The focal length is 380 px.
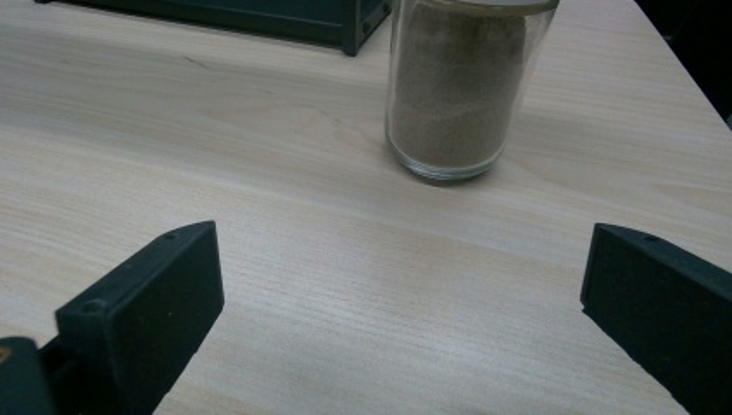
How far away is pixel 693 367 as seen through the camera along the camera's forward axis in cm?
6.8

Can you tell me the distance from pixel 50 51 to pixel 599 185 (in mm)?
512

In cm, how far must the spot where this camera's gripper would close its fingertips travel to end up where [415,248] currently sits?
10.1

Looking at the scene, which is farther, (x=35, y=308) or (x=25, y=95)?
(x=25, y=95)

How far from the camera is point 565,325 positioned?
0.18 metres

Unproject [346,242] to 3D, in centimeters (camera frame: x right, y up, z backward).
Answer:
(-1.1, -2.0, -21.2)

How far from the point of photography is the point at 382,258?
20.5 centimetres

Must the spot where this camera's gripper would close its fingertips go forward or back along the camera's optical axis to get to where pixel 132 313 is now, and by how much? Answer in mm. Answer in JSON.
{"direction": "back", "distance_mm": 54}

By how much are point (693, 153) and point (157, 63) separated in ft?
1.54

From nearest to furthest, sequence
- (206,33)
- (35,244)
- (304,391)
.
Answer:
1. (304,391)
2. (35,244)
3. (206,33)

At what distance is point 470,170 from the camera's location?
24.2cm

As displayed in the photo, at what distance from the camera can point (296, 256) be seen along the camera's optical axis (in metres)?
0.20

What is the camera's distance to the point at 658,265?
0.07m

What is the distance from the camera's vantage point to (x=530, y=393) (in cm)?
15.7

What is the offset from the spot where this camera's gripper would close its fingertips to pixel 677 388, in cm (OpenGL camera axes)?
(5.1, -2.8, 4.1)

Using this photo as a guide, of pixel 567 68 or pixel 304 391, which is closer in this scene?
pixel 304 391

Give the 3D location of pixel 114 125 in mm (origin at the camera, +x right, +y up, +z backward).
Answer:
(-193, 63, -287)

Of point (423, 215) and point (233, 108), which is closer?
point (423, 215)

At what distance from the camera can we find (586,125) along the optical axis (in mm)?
305

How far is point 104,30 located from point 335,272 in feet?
1.39

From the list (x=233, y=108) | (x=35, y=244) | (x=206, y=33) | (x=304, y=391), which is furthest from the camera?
(x=206, y=33)

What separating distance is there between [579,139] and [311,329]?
24.9cm

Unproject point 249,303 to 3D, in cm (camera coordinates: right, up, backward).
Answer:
(-5.7, -4.7, -18.3)

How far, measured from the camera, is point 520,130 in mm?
298

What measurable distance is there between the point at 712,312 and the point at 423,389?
0.12m

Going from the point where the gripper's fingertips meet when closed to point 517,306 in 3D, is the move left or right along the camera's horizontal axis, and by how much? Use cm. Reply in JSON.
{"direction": "right", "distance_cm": 6.6}

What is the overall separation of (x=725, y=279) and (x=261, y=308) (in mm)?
166
